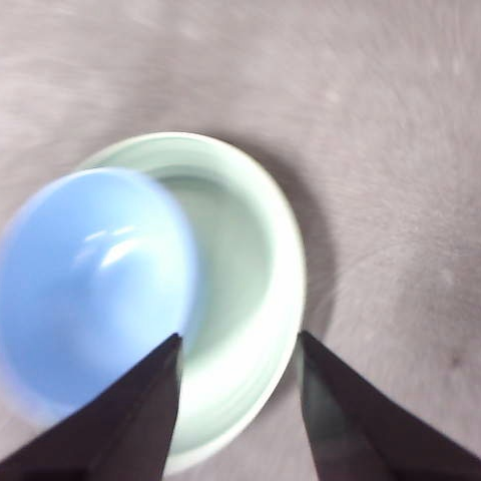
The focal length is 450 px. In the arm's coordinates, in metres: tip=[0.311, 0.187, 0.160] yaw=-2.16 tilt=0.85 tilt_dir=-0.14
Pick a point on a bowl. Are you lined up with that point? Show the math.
Bowl: pixel (80, 290)
Where the gripper would land if lowered vertically: (350, 381)
Offset right in the image ≈ -0.163 m
Offset up in the image ≈ 0.058 m
Image right, in the arm's axes = (cos(yaw), sin(yaw)) = (cos(-2.16), sin(-2.16)) = (-0.556, -0.831)
Image up, in the arm's axes = (-sin(yaw), cos(yaw)) = (0.831, -0.556)
Move = offset right · image right + offset up · image up = -0.163 · (-0.556, -0.831) + 0.058 · (0.831, -0.556) = (0.139, 0.103) m
New position = tip + move = (0.311, 0.187) + (0.139, 0.103) = (0.450, 0.290) m
Distance to move = √(0.139² + 0.103²) = 0.173 m
Lined up (within 0.02 m)? 0.173 ≥ 0.02, so no
